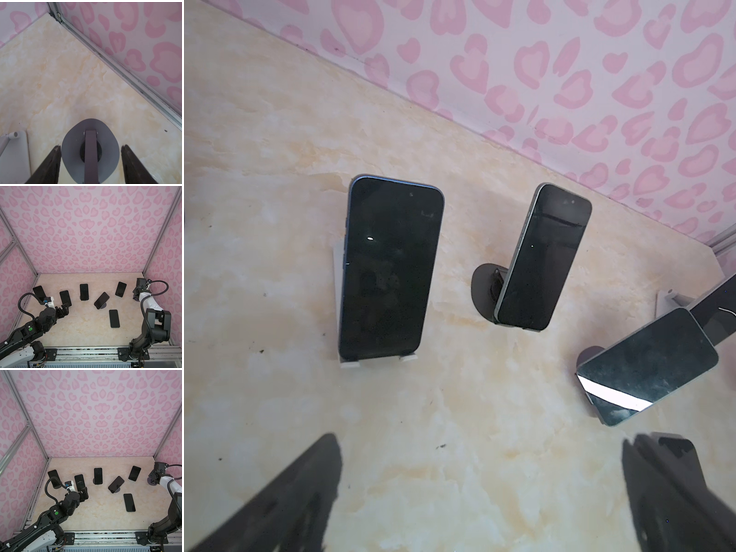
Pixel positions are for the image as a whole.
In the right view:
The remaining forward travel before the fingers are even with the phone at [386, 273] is 161 millimetres.
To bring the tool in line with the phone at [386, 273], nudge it left.
